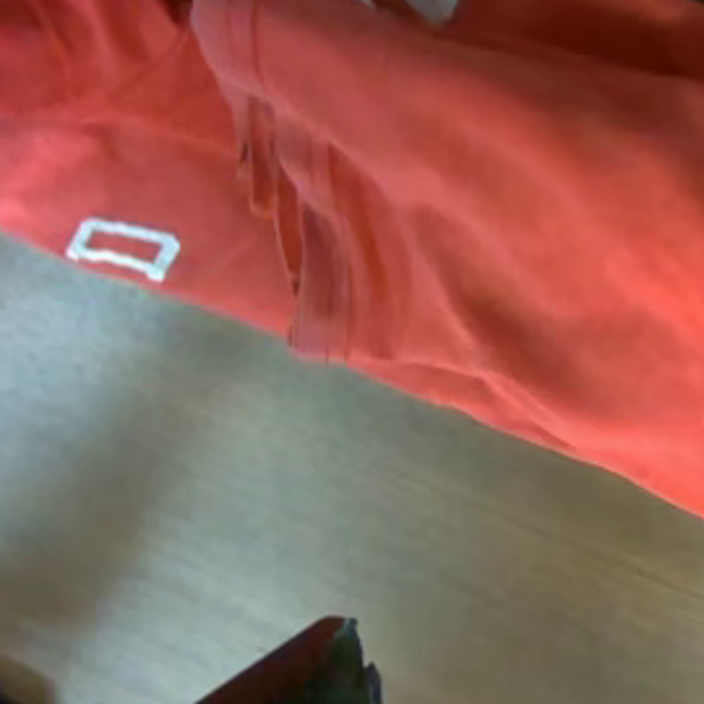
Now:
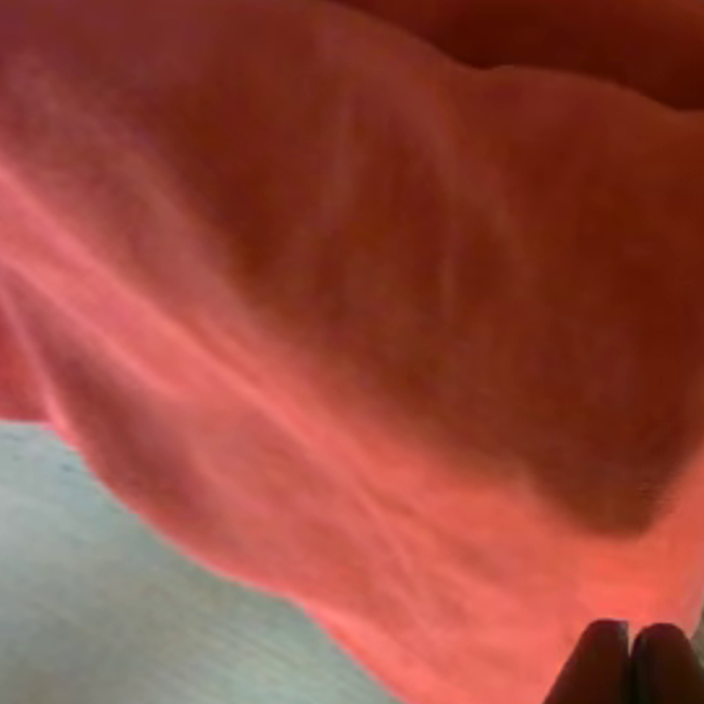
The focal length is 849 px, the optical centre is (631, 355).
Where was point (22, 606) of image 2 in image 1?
[102, 435]
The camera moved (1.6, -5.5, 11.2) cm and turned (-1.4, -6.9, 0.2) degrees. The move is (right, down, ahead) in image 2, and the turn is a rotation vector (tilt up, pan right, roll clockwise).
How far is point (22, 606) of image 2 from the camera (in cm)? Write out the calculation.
Match in image 1: (102, 435)
Lens distortion: too large to triangulate
Estimated depth ≈ 26.9 cm
